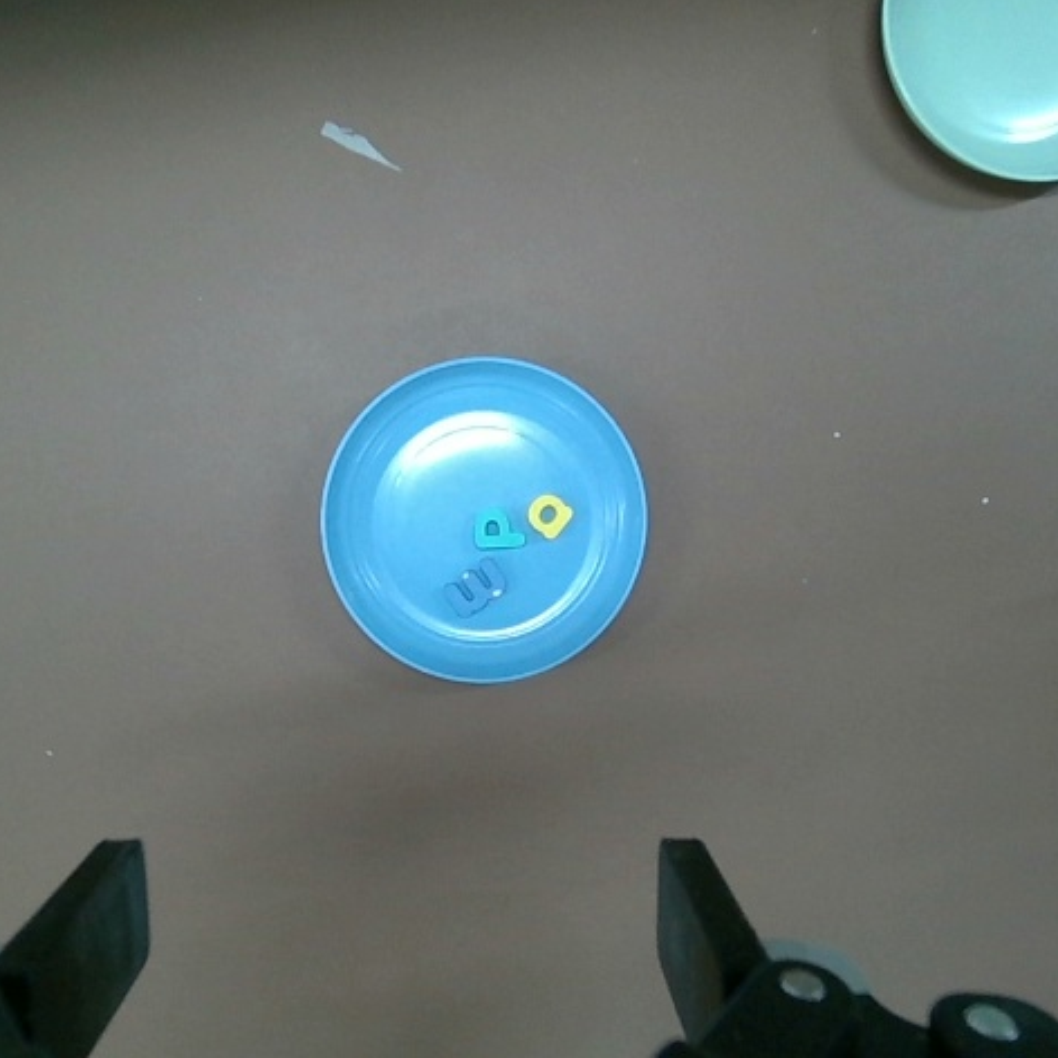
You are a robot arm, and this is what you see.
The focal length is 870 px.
Q: Looking at the picture, what's the actual width of the blue plate at [386, 565], in centimetres?
A: 19.7 cm wide.
